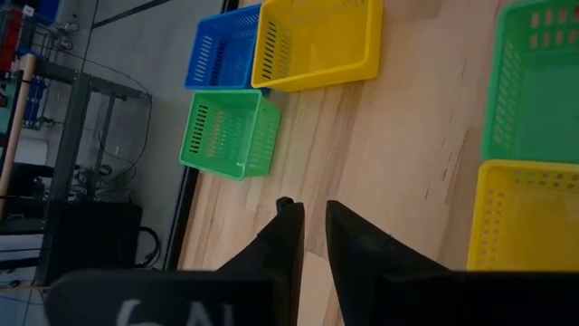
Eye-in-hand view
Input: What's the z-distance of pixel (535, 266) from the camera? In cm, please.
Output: It's roughly 21.6 cm from the lens.
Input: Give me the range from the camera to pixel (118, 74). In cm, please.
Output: It's 289.9 cm away.
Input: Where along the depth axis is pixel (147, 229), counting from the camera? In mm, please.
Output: It's 2223 mm away.
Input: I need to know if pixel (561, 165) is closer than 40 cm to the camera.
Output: Yes.
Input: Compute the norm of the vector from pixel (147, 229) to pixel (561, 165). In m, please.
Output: Around 2.459 m.
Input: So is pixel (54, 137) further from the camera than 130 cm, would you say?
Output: Yes.
